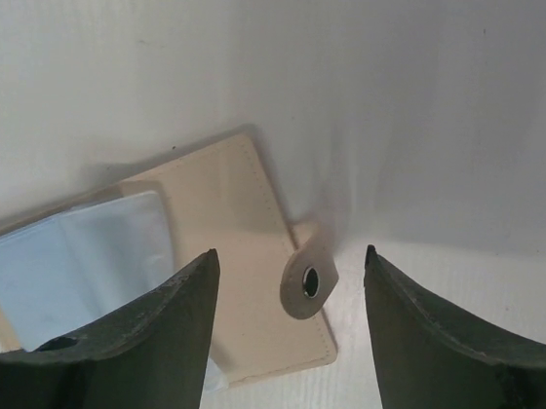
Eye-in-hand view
1. How far is it from the fingertips to the tan card holder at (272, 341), in centimeters?
Around 5.6 cm
